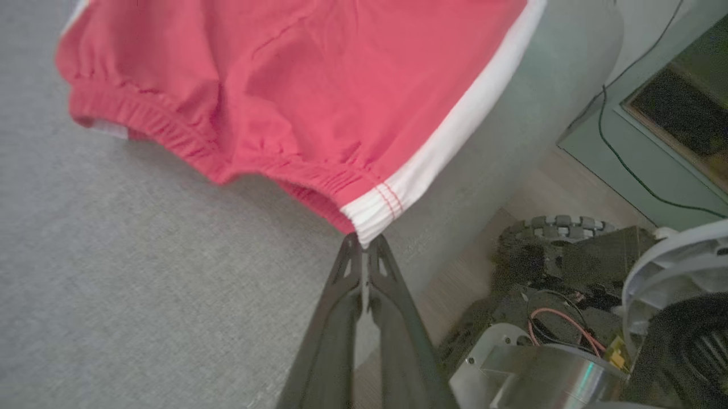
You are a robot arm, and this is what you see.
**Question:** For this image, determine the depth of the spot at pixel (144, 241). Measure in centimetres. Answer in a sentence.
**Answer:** The spot at pixel (144, 241) lies at roughly 15.2 centimetres from the camera.

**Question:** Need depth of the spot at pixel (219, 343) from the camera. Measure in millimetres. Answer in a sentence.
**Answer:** The depth of the spot at pixel (219, 343) is 150 millimetres.

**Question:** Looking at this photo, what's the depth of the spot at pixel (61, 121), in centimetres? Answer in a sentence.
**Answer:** The distance from the camera to the spot at pixel (61, 121) is 16.4 centimetres.

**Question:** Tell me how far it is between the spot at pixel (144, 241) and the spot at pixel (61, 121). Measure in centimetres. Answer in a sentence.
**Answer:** As the crow flies, the spot at pixel (144, 241) to the spot at pixel (61, 121) is 10.1 centimetres.

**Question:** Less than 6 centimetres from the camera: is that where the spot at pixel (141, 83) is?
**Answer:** No.

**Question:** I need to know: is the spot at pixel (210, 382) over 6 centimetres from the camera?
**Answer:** Yes.

